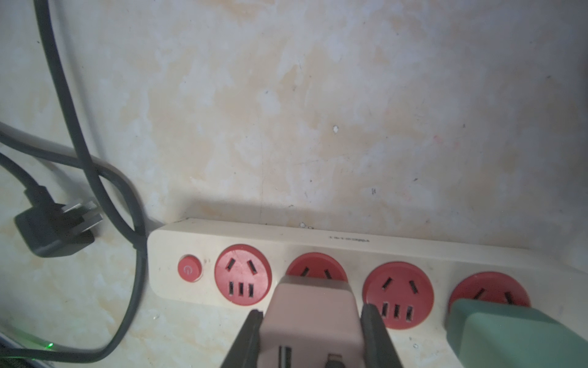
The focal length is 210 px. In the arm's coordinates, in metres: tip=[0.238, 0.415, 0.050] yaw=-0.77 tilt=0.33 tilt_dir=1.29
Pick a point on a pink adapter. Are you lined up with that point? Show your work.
Pink adapter: at (314, 300)
Spot straight below the gripper: (292, 313)
Error right in the image ≈ 0.010 m
Error up in the image ≈ 0.011 m
Image right, in the arm's axes = (cos(yaw), sin(yaw)) = (cos(-0.77), sin(-0.77)) = (0.718, -0.696)
Image up, in the arm's axes = (-sin(yaw), cos(yaw)) = (0.696, 0.718)
Move = error right × image right + error up × image up = 0.010 × (0.718, -0.696) + 0.011 × (0.696, 0.718) = (0.015, 0.001) m
New position = tip + move = (0.238, 0.415) + (0.015, 0.001) = (0.253, 0.416) m
Distance to move = √(0.015² + 0.001²) = 0.015 m
Lined up (within 0.02 m)? 0.015 < 0.02, so yes
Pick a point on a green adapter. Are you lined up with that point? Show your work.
Green adapter: at (509, 331)
Spot straight below the gripper: (292, 313)
Error right in the image ≈ 0.084 m
Error up in the image ≈ 0.005 m, ignoring height (the point only appears below the landing spot because of the viewpoint)
Image right, in the arm's axes = (cos(yaw), sin(yaw)) = (cos(-0.77), sin(-0.77)) = (0.718, -0.696)
Image up, in the arm's axes = (-sin(yaw), cos(yaw)) = (0.696, 0.718)
Move = error right × image right + error up × image up = 0.084 × (0.718, -0.696) + 0.005 × (0.696, 0.718) = (0.064, -0.055) m
New position = tip + move = (0.238, 0.415) + (0.064, -0.055) = (0.302, 0.360) m
Distance to move = √(0.064² + (-0.055)²) = 0.084 m
Lined up (within 0.02 m)? 0.084 ≥ 0.02, so no
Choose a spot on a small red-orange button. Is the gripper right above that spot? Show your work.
Small red-orange button: at (190, 269)
Spot straight below the gripper: (292, 313)
Error right in the image ≈ -0.060 m
Error up in the image ≈ 0.007 m
Image right, in the arm's axes = (cos(yaw), sin(yaw)) = (cos(-0.77), sin(-0.77)) = (0.718, -0.696)
Image up, in the arm's axes = (-sin(yaw), cos(yaw)) = (0.696, 0.718)
Move = error right × image right + error up × image up = -0.060 × (0.718, -0.696) + 0.007 × (0.696, 0.718) = (-0.038, 0.047) m
New position = tip + move = (0.238, 0.415) + (-0.038, 0.047) = (0.200, 0.462) m
Distance to move = √((-0.038)² + 0.047²) = 0.060 m
Lined up (within 0.02 m)? 0.060 ≥ 0.02, so no
